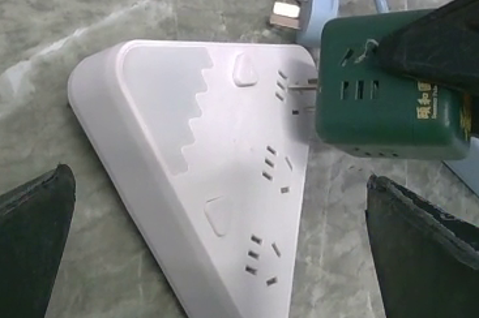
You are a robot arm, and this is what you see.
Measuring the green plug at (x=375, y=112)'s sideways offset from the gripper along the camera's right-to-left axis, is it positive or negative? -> negative
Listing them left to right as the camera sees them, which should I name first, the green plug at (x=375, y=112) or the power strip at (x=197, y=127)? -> the power strip
